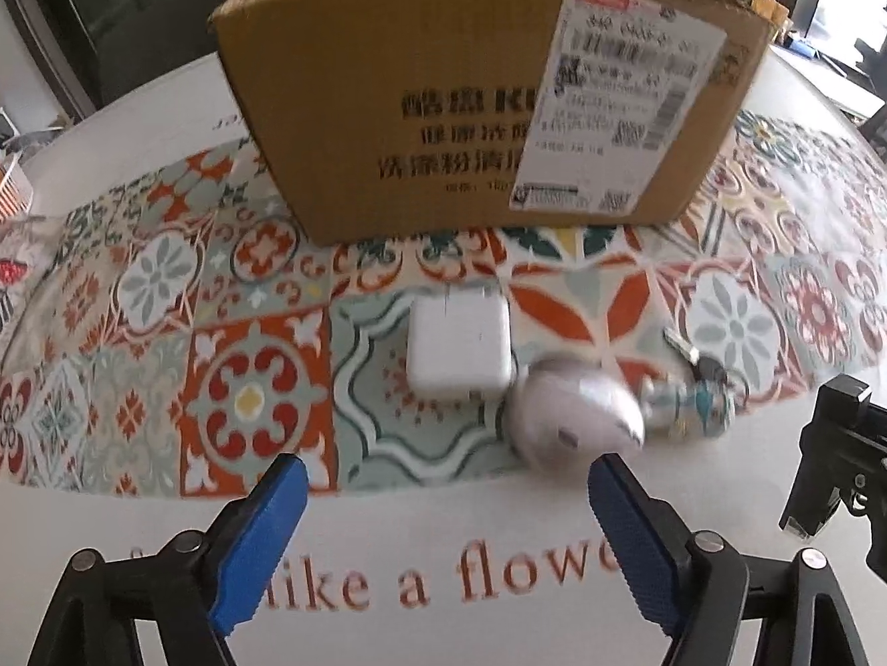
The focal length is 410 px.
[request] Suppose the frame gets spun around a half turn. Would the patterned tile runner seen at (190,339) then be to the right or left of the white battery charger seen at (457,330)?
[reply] right
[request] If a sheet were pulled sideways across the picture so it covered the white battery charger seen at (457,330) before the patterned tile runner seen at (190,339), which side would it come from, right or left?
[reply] right
